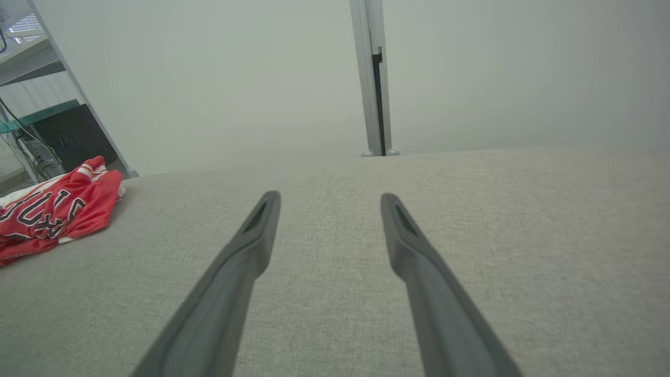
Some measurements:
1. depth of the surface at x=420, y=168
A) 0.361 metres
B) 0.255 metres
A) 0.361 metres
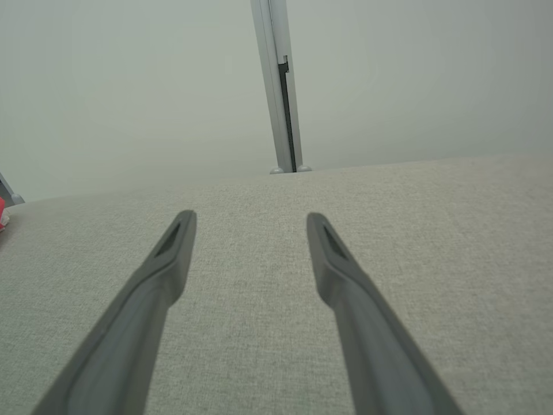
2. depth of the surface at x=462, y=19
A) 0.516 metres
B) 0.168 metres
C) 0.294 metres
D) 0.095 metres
A) 0.516 metres
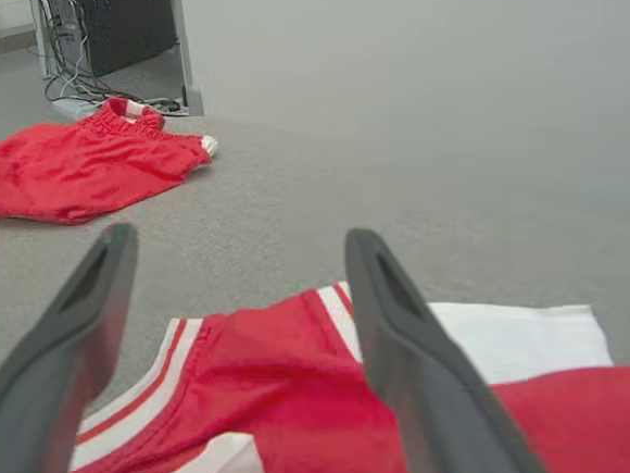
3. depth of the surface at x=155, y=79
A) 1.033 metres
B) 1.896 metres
B) 1.896 metres
